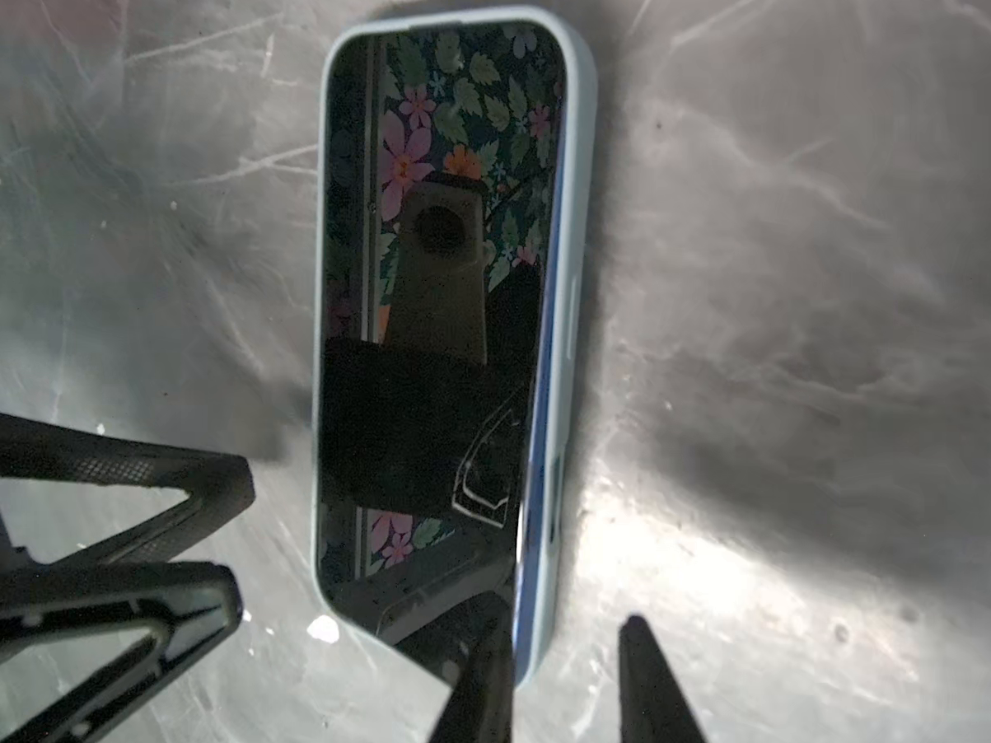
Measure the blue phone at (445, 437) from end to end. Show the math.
Actual span ≈ 15.7 cm
Opposite edges: (436, 674), (462, 11)
Span in the image = √((462 − 436)² + (674 − 11)²) = 664 px
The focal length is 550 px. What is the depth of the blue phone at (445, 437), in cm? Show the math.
Distance = focal length × actual span / span in the image = 550 × 15.7 / 664 = 13.0 cm
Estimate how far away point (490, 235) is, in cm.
12.9
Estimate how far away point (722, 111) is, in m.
0.112
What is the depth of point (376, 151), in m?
0.138
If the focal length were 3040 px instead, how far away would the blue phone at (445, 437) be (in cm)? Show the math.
Distance = focal length × actual span / span in the image = 3040 × 15.7 / 664 = 71.9 cm
